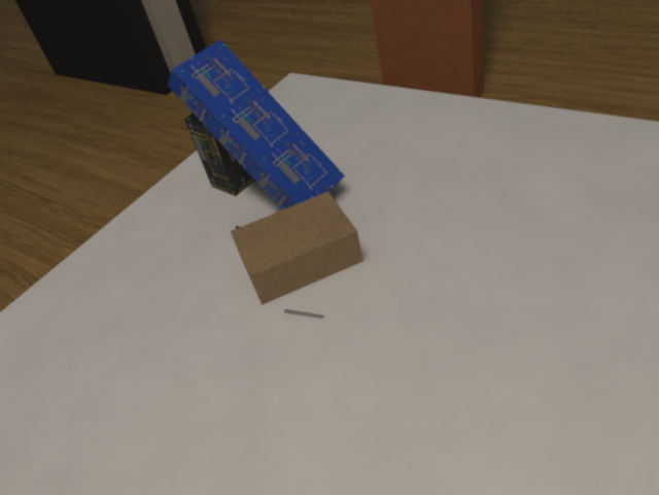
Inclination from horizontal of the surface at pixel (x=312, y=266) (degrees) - 90°
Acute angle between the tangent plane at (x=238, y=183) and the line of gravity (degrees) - 0°
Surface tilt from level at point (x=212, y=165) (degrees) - 90°
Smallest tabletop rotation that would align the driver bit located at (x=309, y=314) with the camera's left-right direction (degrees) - 20°
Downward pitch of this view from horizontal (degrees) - 42°
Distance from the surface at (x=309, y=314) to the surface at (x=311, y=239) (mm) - 68 mm
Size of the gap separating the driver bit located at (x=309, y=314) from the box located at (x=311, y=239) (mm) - 18 mm
